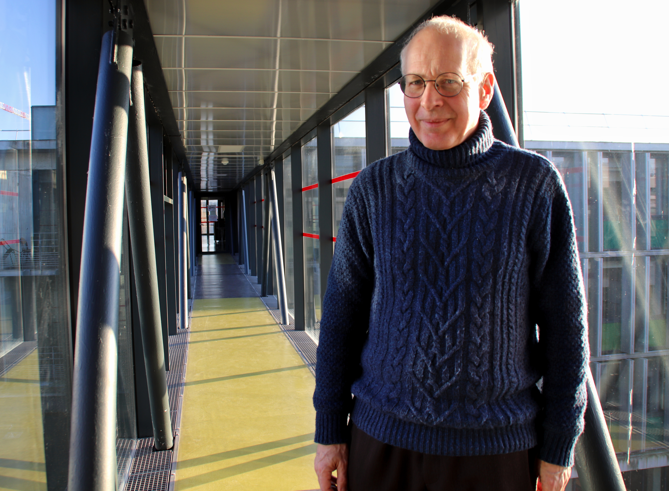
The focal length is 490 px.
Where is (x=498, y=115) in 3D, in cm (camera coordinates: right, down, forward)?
(46, -36, 137)

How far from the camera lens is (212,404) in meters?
3.73

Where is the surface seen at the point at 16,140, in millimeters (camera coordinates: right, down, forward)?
(-914, -302, 1416)

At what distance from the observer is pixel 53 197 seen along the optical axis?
1.75 m

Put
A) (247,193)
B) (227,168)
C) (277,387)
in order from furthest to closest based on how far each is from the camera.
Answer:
(247,193), (227,168), (277,387)

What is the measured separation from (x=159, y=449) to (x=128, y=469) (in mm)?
250

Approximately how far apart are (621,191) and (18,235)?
73.7 inches

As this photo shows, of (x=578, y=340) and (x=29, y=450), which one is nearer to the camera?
(x=578, y=340)

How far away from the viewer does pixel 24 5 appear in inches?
58.1

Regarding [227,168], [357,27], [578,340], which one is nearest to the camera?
[578,340]

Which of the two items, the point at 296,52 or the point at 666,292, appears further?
the point at 296,52

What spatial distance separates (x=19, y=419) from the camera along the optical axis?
1379 millimetres

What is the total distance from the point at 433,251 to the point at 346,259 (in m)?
0.21

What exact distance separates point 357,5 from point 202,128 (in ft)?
11.5

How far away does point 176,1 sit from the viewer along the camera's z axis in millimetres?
2193

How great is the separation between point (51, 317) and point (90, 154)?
2.06ft

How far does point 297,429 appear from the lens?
3312 millimetres

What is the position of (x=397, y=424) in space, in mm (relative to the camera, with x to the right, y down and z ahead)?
(127, 358, 988)

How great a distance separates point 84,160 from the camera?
1871mm

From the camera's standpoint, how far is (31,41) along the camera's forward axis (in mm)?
1557

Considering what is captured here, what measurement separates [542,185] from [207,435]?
9.44ft

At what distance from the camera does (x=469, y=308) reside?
0.96 metres

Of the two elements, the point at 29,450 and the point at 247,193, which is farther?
the point at 247,193
